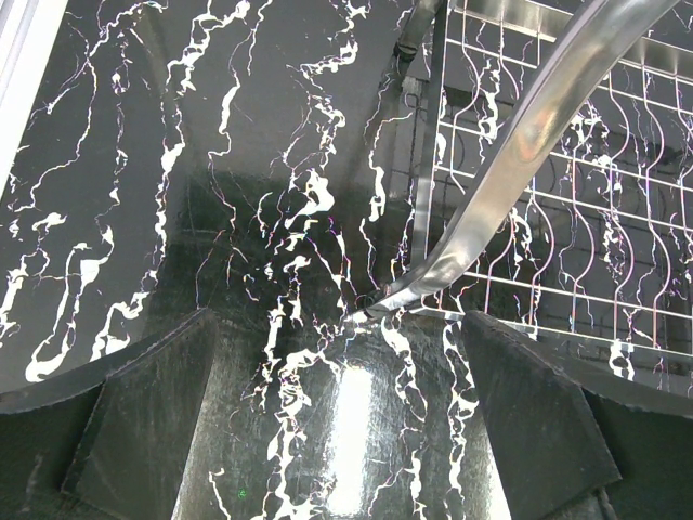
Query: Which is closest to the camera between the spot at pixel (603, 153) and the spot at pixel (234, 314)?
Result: The spot at pixel (234, 314).
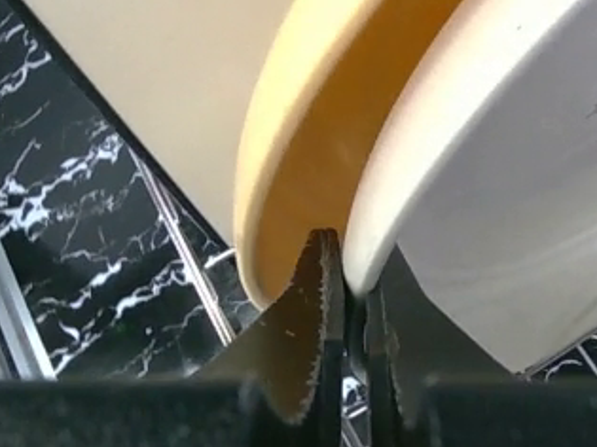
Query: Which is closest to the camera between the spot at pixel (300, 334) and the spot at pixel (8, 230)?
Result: The spot at pixel (300, 334).
